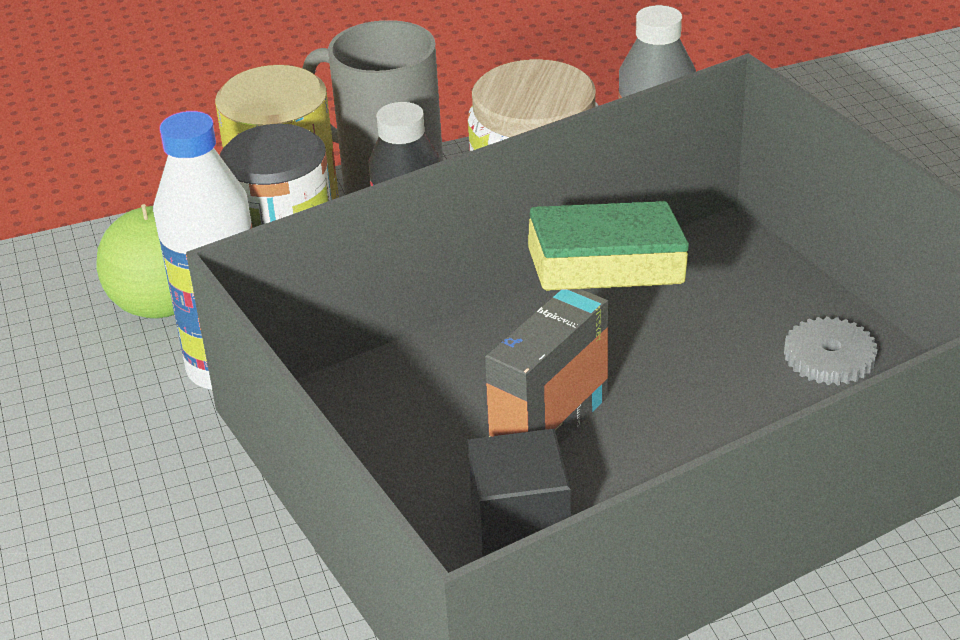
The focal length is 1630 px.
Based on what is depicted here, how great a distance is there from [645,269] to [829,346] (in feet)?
0.48

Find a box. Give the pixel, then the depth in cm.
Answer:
(550, 367), 91.6 cm

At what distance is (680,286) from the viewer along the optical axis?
42.35 inches

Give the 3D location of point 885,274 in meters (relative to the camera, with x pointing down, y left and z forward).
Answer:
(-0.029, -0.254, 1.024)

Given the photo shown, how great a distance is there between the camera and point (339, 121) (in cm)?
114.2

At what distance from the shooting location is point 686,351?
102.3 centimetres

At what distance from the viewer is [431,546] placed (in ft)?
2.96

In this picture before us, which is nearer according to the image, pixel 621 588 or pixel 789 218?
pixel 621 588

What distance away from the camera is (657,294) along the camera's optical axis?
1.07 m

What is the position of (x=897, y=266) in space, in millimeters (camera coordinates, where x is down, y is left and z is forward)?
(-33, -258, 1011)

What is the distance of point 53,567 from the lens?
0.91 meters

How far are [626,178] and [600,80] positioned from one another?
1516 millimetres

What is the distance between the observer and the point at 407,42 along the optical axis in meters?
1.16

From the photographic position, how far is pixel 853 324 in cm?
102.3

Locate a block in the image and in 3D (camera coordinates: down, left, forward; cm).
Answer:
(517, 486), at (8.8, -2.0, 86.6)

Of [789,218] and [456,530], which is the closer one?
[456,530]

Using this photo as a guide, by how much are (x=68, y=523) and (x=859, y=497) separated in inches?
17.37

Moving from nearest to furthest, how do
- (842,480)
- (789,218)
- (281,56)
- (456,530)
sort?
(842,480)
(456,530)
(789,218)
(281,56)

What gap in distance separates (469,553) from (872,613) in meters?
0.22
